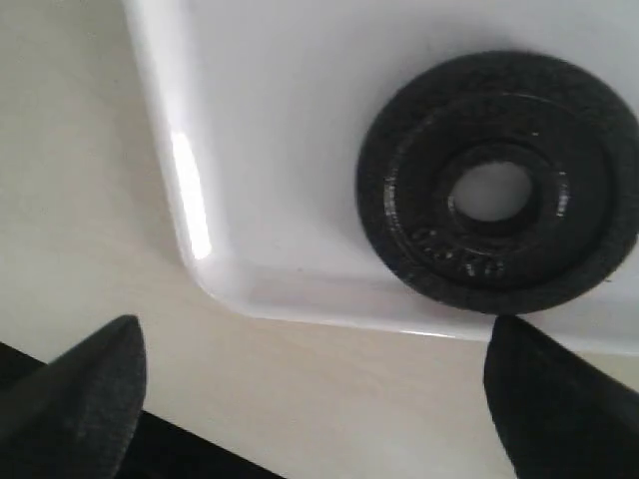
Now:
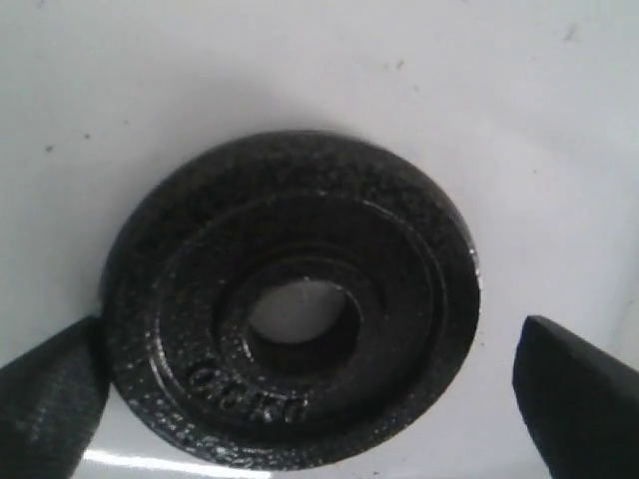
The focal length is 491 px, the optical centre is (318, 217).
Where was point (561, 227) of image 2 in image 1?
out of view
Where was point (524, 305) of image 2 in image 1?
out of view
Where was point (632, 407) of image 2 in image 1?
on the gripper
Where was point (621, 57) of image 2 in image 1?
out of view
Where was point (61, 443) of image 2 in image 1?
on the gripper
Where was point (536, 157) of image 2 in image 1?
out of view
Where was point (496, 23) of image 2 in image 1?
out of view
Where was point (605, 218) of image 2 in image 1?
out of view
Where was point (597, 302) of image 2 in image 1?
out of view
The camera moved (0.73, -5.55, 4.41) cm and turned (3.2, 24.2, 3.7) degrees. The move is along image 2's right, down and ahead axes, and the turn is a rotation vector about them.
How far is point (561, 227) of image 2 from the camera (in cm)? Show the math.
Same point in image 1: out of view, so can't triangulate
Depth ≈ 14.1 cm
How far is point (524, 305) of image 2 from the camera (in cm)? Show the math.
Same point in image 1: out of view, so can't triangulate
Depth ≈ 14.8 cm
